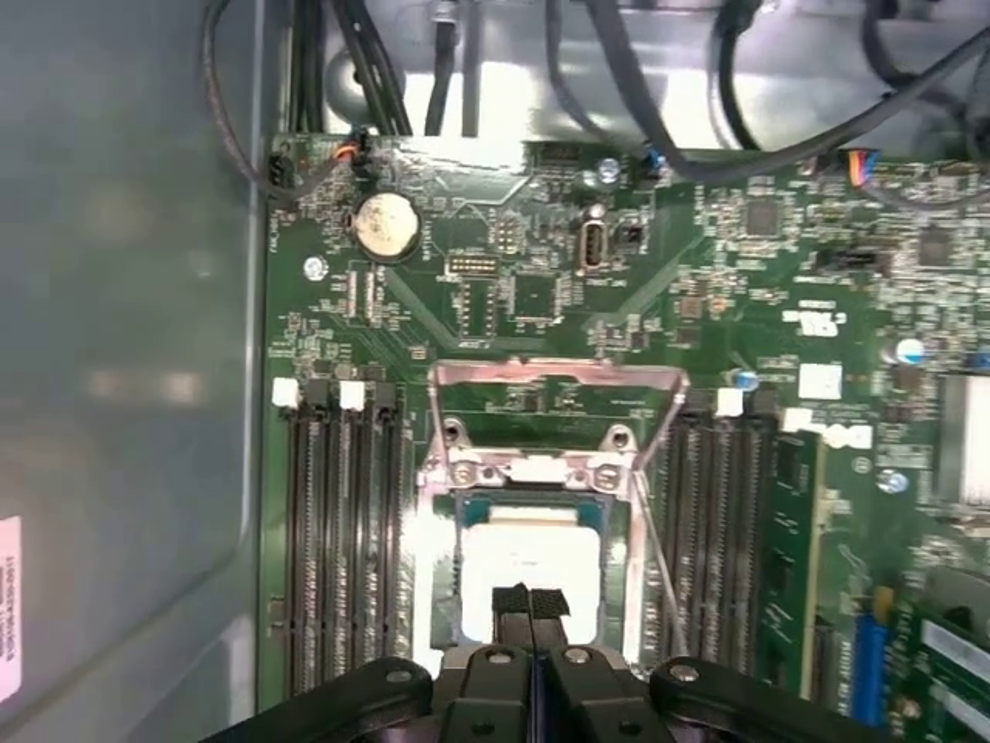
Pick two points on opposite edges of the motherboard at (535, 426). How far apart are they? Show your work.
Real size ~ 23.3 cm
Edges: (264, 421), (977, 436)
Size in the image = sqrt((977 - 264)**2 + (436 - 421)**2) = 713 px
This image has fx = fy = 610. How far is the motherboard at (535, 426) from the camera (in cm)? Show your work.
Distance from the camera = focal length * real size / size in the image = 610 * 23.3 / 713 = 19.9 cm
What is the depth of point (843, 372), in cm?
20.5
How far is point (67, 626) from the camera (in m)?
0.116
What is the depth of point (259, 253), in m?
0.199
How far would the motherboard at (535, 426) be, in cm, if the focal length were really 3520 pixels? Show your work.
Distance from the camera = focal length * real size / size in the image = 3520 * 23.3 / 713 = 115.0 cm
